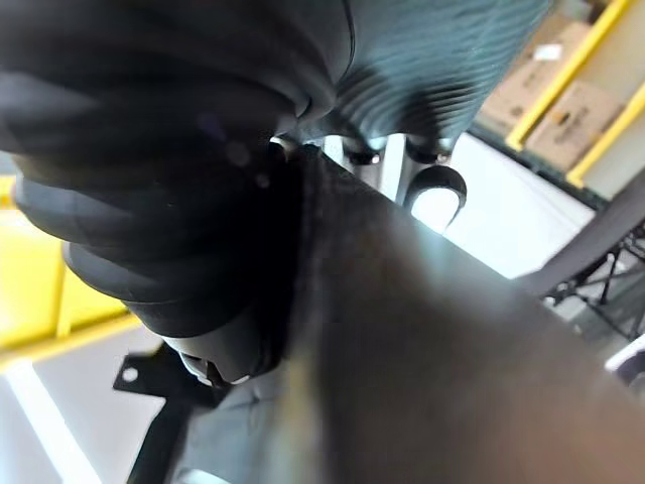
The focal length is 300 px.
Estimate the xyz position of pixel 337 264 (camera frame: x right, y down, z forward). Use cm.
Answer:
(0.5, 0.2, 6.4)

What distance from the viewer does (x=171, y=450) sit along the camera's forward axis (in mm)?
155

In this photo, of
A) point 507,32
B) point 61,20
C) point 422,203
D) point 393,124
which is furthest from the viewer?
point 422,203

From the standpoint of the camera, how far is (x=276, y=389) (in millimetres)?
75

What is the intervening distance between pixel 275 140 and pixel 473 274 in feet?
0.189

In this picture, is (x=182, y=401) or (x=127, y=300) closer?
(x=127, y=300)

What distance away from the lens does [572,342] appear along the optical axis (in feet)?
0.146

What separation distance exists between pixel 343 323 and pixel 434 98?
0.055 m

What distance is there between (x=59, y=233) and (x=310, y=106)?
0.171ft

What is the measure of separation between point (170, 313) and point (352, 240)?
0.137ft

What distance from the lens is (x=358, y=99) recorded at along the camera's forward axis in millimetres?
74

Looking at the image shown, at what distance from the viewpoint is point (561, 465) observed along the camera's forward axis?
34 millimetres

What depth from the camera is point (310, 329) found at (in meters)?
0.065

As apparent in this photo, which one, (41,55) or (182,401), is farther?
(182,401)

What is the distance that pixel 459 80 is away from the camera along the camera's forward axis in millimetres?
66

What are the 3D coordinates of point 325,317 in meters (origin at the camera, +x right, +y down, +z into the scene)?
(0.002, 0.012, 0.062)

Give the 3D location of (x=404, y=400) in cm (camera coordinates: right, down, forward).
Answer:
(1.4, 2.3, 4.9)

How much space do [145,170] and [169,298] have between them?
0.029 m

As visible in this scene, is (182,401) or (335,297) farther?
(182,401)

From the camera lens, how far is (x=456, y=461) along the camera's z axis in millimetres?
43

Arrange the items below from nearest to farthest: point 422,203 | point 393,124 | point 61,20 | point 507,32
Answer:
point 61,20 → point 507,32 → point 393,124 → point 422,203

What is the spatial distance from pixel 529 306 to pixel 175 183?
61 mm

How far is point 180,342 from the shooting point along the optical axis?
0.072m
